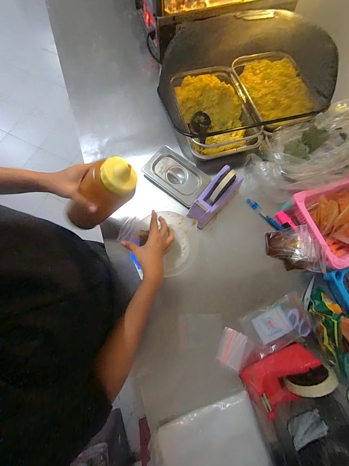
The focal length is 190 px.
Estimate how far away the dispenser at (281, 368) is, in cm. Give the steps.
Edges: (251, 399), (309, 350)
True span ~ 14.9 cm
Span in the image = sqrt((309 - 251)**2 + (399 - 350)**2) = 76 px
Distance from the camera = focal length * true span / span in the image = 190 * 14.9 / 76 = 37.2 cm
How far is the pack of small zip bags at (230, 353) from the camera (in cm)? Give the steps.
Edges: (237, 331), (227, 367)
True span ~ 8.4 cm
Span in the image = sqrt((237 - 227)**2 + (367 - 331)**2) = 37 px
Distance from the camera = focal length * true span / span in the image = 190 * 8.4 / 37 = 43.1 cm
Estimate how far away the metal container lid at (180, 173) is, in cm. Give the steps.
Edges: (151, 157), (200, 194)
True span ~ 17.1 cm
Span in the image = sqrt((200 - 151)**2 + (194 - 157)**2) = 61 px
Distance from the camera = focal length * true span / span in the image = 190 * 17.1 / 61 = 53.3 cm
